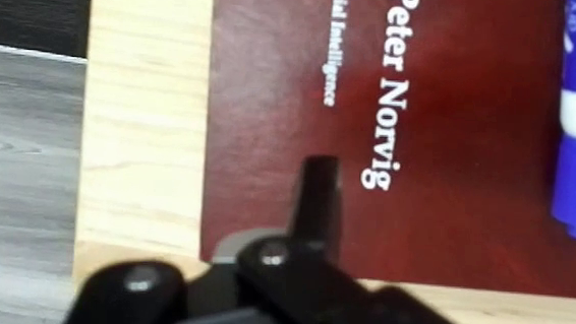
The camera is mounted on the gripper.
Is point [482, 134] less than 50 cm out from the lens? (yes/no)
yes

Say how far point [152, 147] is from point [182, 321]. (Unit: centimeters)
about 15.3 cm

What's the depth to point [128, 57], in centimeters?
about 25.2 cm

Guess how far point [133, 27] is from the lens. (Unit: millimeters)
about 249 mm

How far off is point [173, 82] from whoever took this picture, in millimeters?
about 252 mm

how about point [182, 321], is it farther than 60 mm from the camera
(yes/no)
yes

